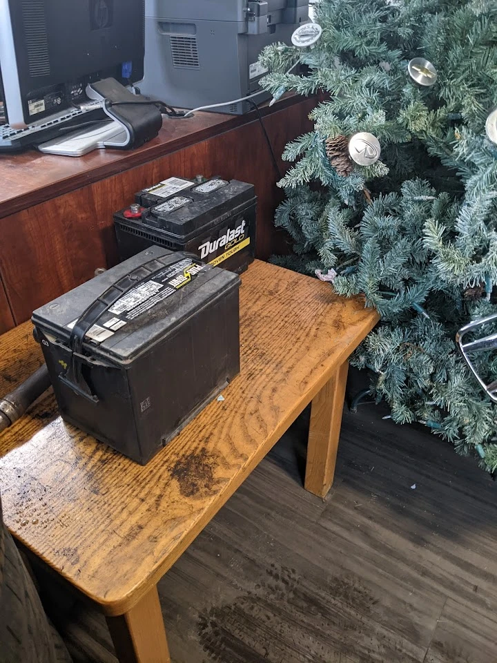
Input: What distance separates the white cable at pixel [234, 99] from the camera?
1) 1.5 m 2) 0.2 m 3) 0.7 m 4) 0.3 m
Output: 1
